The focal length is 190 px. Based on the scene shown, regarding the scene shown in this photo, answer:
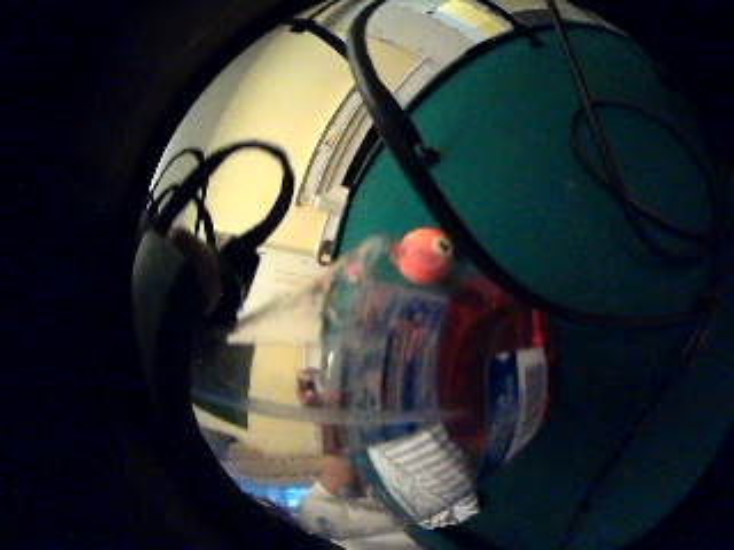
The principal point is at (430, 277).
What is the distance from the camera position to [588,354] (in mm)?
91
